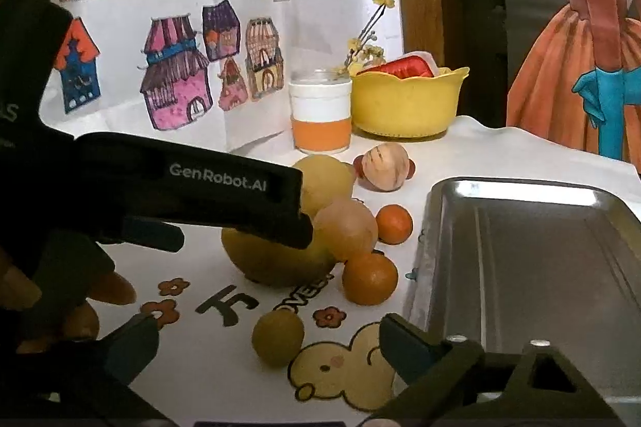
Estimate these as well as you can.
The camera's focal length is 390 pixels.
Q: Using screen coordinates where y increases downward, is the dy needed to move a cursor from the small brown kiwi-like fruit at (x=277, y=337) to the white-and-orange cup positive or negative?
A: negative
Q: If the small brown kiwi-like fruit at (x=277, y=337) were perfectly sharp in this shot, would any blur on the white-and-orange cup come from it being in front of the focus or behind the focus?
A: behind the focus
